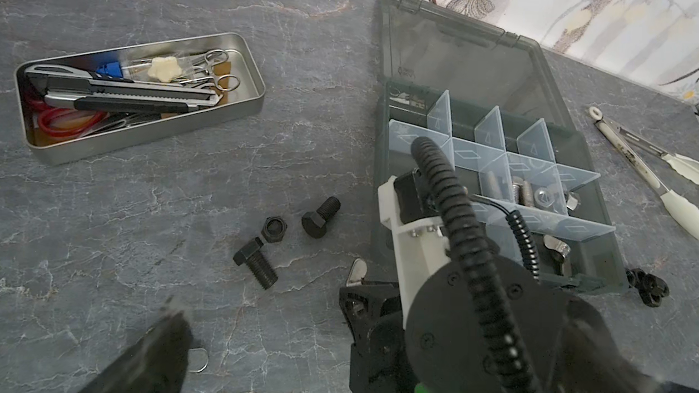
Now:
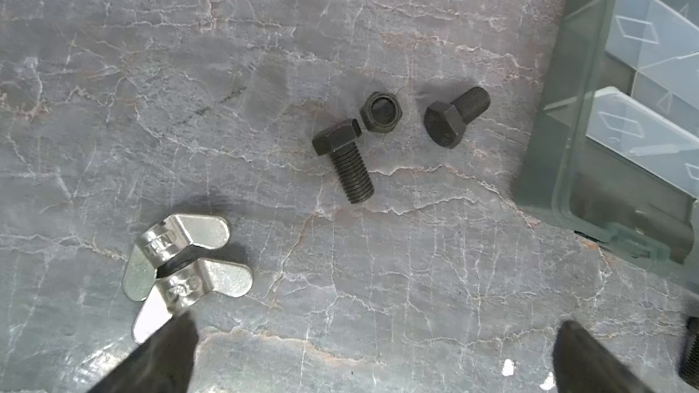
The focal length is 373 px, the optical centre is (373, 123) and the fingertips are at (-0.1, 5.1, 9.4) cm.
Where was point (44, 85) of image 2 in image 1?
[53, 276]
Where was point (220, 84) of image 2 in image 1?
[168, 242]
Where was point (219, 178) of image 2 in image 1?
[176, 300]
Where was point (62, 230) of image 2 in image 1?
[74, 366]
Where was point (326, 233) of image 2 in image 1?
[252, 315]
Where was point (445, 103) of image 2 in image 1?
[312, 212]
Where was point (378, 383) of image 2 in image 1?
out of view
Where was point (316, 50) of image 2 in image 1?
[227, 204]
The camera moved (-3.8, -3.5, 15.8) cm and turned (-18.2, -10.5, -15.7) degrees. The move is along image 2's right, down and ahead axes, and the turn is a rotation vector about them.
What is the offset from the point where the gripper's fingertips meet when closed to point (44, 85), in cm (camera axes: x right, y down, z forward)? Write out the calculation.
Match in image 1: (53, 276)
Lens distortion: small
Without the rotation = (53, 276) rotated by (18.2, 10.5, 15.7) degrees = (156, 73)
Parallax in x = 156 - 44 = 112 px
Pixels from centre = 156 - 373 = -217 px
Depth = (focal length × move right - pixels from centre × move ahead) / parallax = (373 × (-3.8) - (-217) × 15.8) / 112 = (-1417.4 - (-3428.6)) / 112 = 2011.2 / 112 = 18.0 cm
Right of the camera ≈ -16.0 cm
Down from the camera ≈ -1.7 cm
Offset = (right, down, depth) - fingertips = (-16.0, -1.7, 18.0) - (-0.1, 5.1, 9.4) = (-15.9, -6.8, 8.6) cm
Between the fingers? no
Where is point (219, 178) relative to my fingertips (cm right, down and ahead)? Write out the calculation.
Match in image 1: (176, 300)
Lens distortion: small, but non-square pixels can throw off triangulation
Depth by eye ≈ 19.3 cm
Right of the camera ≈ -8.0 cm
Down from the camera ≈ 2.6 cm
Offset = (right, down, depth) - fingertips = (-8.0, 2.6, 19.3) - (-0.1, 5.1, 9.4) = (-7.9, -2.5, 9.9) cm
Between the fingers? no
